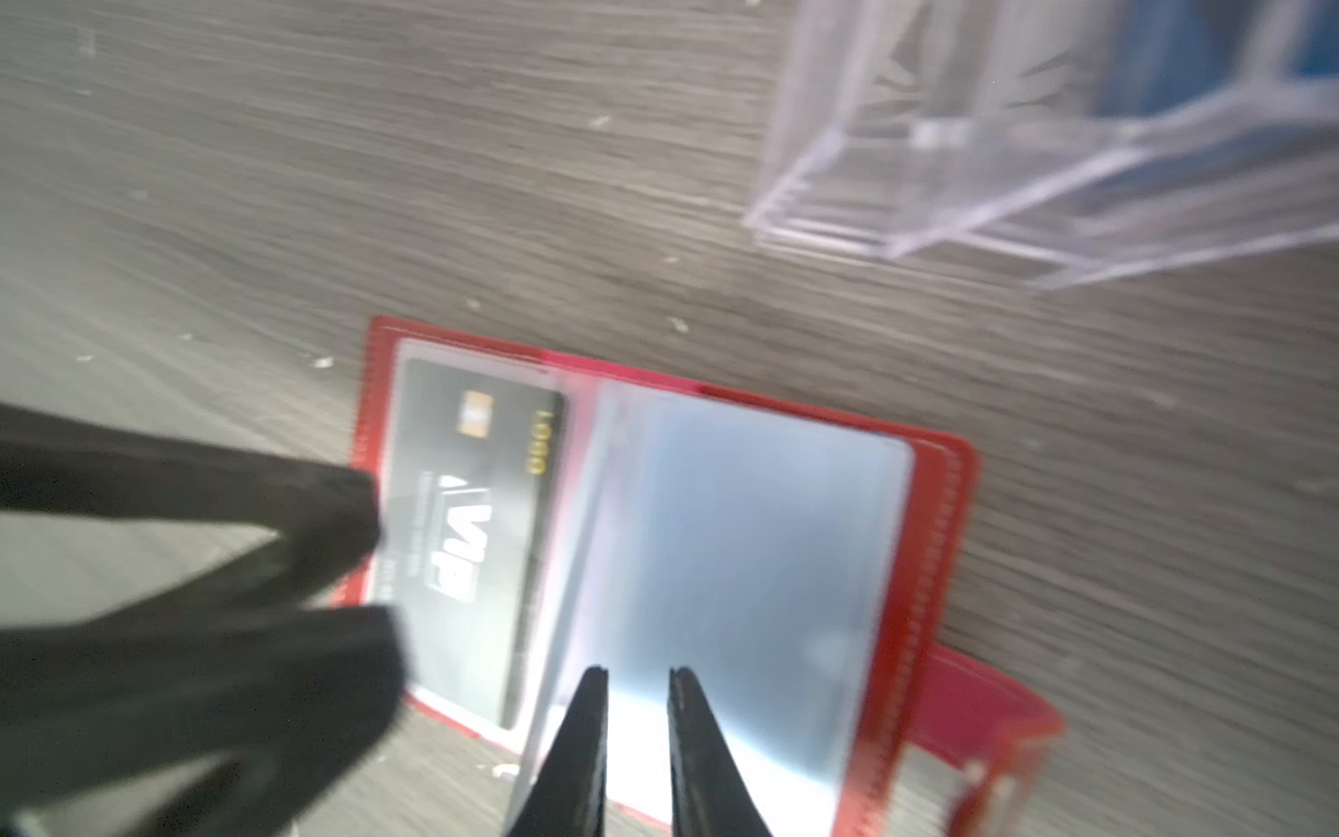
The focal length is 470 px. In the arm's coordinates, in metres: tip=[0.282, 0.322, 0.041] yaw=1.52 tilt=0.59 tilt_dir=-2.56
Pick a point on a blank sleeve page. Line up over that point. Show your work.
Blank sleeve page: pixel (754, 552)
Spot straight below the gripper: (666, 647)
Offset right in the picture ≈ 0.020 m
Offset up in the picture ≈ 0.023 m
Picture right, in the arm's axes = (cos(yaw), sin(yaw)) = (cos(1.52), sin(1.52)) = (0.051, 0.999)
Picture up, in the arm's axes = (-sin(yaw), cos(yaw)) = (-0.999, 0.051)
Move = offset right · picture right + offset up · picture up = 0.020 · (0.051, 0.999) + 0.023 · (-0.999, 0.051) = (-0.022, 0.021) m
Goal = tip + move = (0.282, 0.322) + (-0.022, 0.021) = (0.260, 0.343) m
Length of the move = √((-0.022)² + 0.021²) = 0.030 m
Lined up to begin with (within 0.02 m)? 0.030 ≥ 0.02, so no
